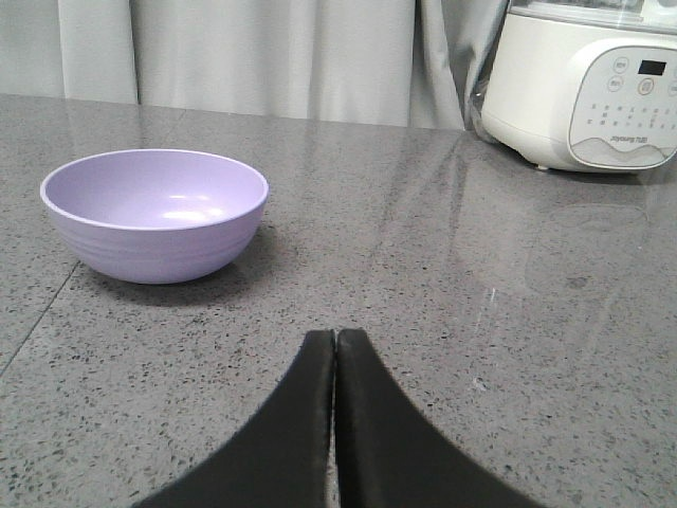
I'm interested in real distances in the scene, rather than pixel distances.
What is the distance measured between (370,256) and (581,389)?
170 mm

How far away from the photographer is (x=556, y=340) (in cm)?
33.0

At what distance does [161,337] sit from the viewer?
292 millimetres

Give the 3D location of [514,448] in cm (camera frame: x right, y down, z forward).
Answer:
(8.1, 9.7, 24.7)

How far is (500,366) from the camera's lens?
0.300 meters

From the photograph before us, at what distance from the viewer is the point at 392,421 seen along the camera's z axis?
0.081 m

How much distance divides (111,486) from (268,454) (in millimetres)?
173

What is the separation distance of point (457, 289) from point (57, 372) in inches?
9.80

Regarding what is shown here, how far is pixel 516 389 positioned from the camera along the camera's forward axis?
284 mm

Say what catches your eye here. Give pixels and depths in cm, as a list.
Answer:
- white appliance (587, 86): 55.9 cm

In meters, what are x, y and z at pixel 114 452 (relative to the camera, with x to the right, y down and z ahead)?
(-0.094, 0.090, 0.223)

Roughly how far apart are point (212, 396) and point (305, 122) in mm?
545

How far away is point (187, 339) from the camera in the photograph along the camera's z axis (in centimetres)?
29.2

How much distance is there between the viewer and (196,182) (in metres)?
0.392

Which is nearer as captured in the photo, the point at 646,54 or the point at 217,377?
the point at 217,377

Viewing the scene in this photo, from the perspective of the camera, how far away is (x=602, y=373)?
0.305 meters

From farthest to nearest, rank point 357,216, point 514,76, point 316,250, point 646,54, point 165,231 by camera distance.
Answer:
point 514,76 → point 646,54 → point 357,216 → point 316,250 → point 165,231

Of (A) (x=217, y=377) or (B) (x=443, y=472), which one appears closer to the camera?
(B) (x=443, y=472)
